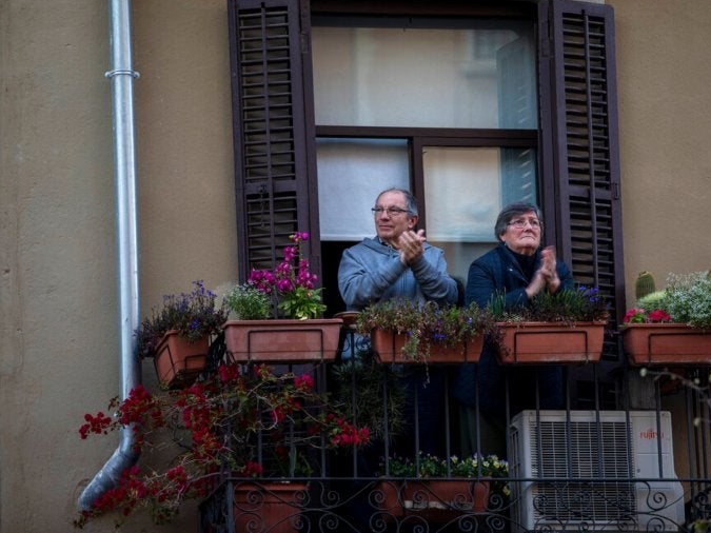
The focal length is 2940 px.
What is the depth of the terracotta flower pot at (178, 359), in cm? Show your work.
Opposite edges: (169, 331), (169, 388)
Real size ≈ 25.2 cm
Size in pixels = 388 − 331 = 57 px
Distance from the camera = focal length × real size / size in pixels = 2940 × 25.2 / 57 = 1299.8 cm
